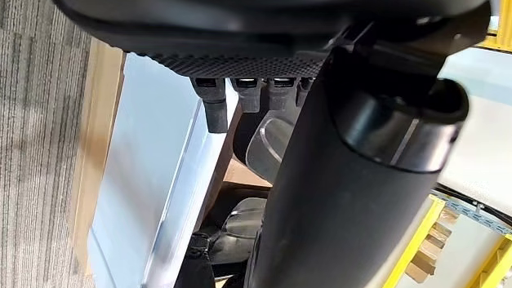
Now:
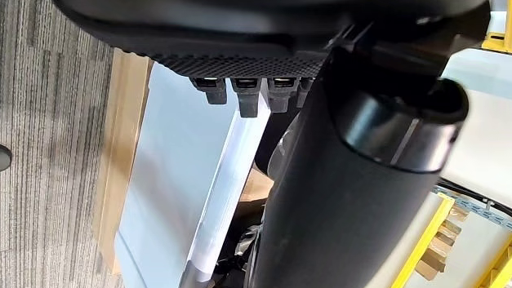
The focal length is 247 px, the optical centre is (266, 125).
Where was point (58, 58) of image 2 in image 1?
[30, 42]
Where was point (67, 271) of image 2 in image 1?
[41, 271]
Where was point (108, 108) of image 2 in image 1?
[84, 97]
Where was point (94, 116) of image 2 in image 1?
[69, 106]
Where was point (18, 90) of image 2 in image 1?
out of view
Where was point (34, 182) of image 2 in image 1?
[4, 175]
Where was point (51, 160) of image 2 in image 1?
[23, 152]
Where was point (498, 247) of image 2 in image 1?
[488, 250]
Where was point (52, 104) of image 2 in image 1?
[23, 91]
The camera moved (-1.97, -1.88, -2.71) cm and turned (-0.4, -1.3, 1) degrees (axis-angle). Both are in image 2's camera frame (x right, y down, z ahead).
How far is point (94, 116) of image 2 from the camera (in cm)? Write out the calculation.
In image 1: (69, 106)
Lens distortion: small
Without the rotation = (69, 106) rotated by (0.4, 1.3, -1) degrees = (78, 108)
Disparity in x = 78 − 94 = -16 px
Pixels from centre = 78 − 266 = -188 px
Depth = (focal length × move right − pixels from centre × move ahead) ÷ disparity = (247 × (-1.97) − (-188) × (-2.71)) ÷ (-16) = (-486.59 − 509.48) ÷ (-16) = -996.07 ÷ (-16) = 62.3 cm
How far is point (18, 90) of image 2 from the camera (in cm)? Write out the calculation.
In image 1: out of view, so can't triangulate
Depth ≈ 51.0 cm
